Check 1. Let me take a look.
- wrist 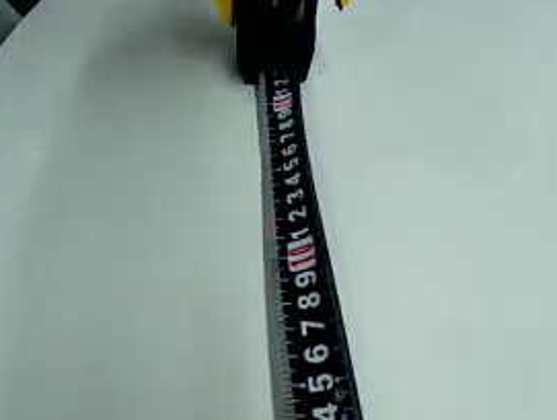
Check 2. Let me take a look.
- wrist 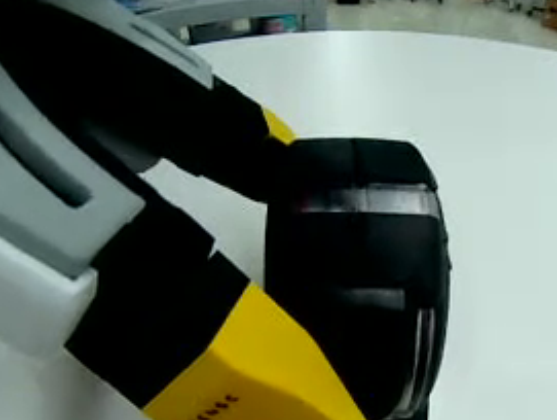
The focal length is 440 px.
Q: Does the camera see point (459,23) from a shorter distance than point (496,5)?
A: yes
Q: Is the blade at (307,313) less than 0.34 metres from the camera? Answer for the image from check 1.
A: yes
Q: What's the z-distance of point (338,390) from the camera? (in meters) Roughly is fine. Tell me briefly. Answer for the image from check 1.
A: Estimated at 0.13 metres.
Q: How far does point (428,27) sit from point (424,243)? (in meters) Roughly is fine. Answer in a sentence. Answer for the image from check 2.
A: They're about 3.44 metres apart.
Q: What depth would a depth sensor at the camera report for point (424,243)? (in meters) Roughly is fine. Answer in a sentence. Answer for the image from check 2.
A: That's 0.09 metres.
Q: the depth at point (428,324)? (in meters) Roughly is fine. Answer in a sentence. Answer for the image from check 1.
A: Point (428,324) sits about 0.15 metres away.
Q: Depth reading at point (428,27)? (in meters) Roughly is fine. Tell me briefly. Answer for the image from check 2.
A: Around 3.02 metres.
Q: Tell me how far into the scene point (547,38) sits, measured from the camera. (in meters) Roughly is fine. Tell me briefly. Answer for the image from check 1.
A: Somewhere near 0.33 metres.
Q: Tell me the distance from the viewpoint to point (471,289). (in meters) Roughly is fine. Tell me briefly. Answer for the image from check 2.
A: Roughly 0.18 metres.
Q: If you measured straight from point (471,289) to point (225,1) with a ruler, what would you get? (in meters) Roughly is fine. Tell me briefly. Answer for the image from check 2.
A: About 0.91 metres apart.
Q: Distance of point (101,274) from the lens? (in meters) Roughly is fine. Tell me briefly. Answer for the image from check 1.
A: Estimated at 0.17 metres.
